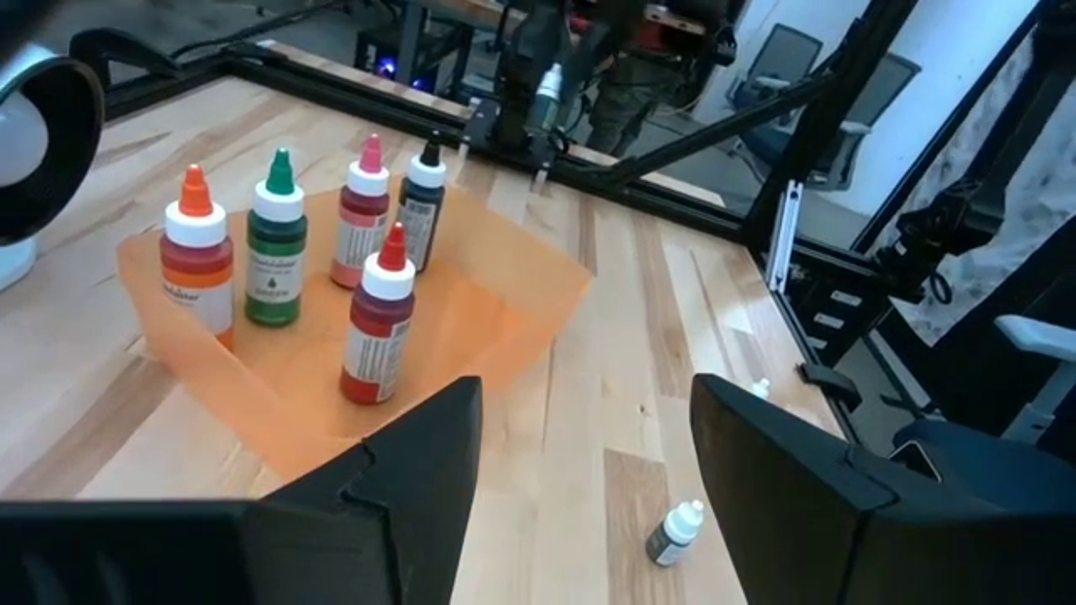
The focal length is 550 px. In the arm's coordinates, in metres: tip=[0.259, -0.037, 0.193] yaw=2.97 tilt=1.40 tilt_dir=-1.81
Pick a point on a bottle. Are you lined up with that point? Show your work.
Bottle: at (195, 242)
Where the gripper would land, going straight down: below the picture
Offset right in the picture ≈ -0.165 m
Offset up in the picture ≈ 0.174 m
Picture right, in the arm's axes = (cos(yaw), sin(yaw)) = (cos(2.97), sin(2.97)) = (-0.985, 0.171)
Picture up, in the arm's axes = (-sin(yaw), cos(yaw)) = (-0.171, -0.985)
Move = offset right × picture right + offset up × picture up = -0.165 × (-0.985, 0.171) + 0.174 × (-0.171, -0.985) = (0.133, -0.200) m
Goal = tip + move = (0.259, -0.037) + (0.133, -0.200) = (0.392, -0.237) m
Distance to move = √(0.133² + (-0.200)²) = 0.240 m
Lined up (within 0.02 m)? 0.240 ≥ 0.02, so no
